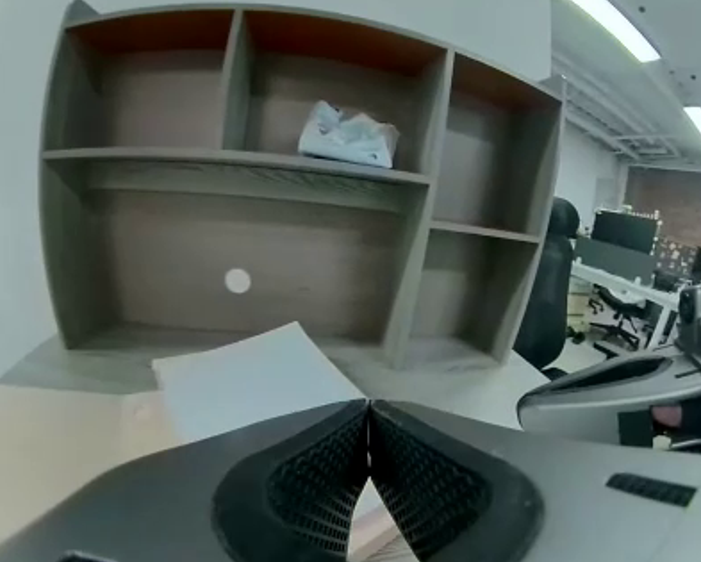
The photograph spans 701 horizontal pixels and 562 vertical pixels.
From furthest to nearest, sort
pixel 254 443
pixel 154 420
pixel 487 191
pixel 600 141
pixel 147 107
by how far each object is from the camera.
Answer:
pixel 600 141
pixel 487 191
pixel 147 107
pixel 154 420
pixel 254 443

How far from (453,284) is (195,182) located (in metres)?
0.567

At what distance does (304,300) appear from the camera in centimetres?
54.8

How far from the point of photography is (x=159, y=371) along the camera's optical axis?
12.63 inches

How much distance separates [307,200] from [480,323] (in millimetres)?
488

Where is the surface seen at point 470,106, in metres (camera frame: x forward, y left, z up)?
(0.457, -0.242, 0.358)

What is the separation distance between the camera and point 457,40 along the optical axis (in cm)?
41.1

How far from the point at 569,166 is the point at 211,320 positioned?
14.730 ft

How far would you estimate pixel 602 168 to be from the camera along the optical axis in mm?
3031

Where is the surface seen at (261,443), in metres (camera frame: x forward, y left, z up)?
(0.074, 0.027, -0.049)

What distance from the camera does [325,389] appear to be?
35.1 centimetres

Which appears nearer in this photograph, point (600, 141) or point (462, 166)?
point (462, 166)

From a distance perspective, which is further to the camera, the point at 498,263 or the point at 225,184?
the point at 498,263

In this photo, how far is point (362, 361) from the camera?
50.5 cm

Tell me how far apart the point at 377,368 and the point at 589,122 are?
4.685 meters

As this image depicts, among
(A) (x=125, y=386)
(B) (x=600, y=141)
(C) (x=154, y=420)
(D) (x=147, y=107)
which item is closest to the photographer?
(C) (x=154, y=420)

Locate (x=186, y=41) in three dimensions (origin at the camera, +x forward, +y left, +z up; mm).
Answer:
(325, 288, 402)

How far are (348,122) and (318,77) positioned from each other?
13.3 cm

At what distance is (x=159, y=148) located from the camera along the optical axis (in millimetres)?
300

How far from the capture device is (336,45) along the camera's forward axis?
34.8 cm

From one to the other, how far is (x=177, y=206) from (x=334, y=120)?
323mm

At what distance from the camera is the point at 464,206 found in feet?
1.739

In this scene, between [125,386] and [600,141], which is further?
[600,141]
